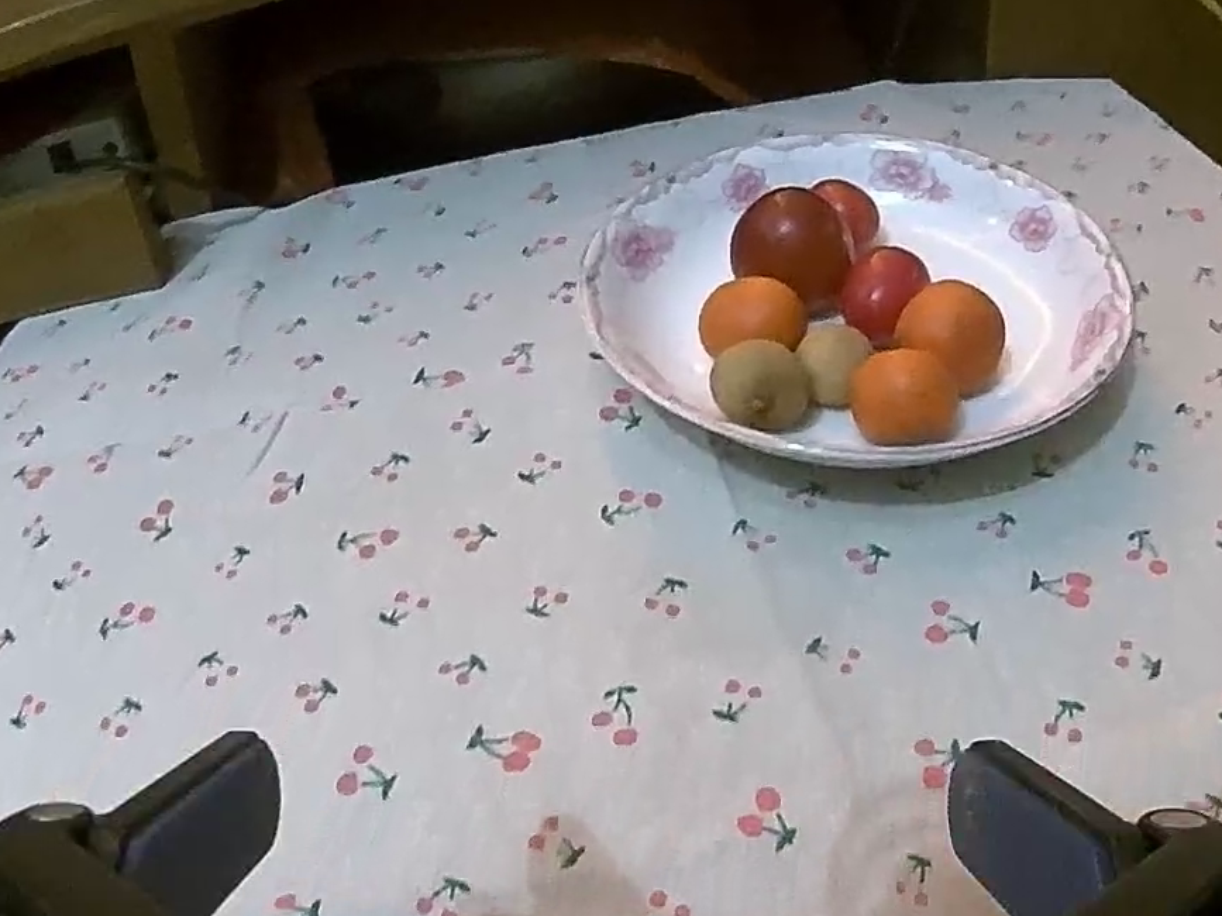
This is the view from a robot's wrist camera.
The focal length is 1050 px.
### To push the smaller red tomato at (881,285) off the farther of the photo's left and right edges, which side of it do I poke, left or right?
Right

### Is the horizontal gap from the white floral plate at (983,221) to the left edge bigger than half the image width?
Yes

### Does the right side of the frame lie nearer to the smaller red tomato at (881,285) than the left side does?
Yes

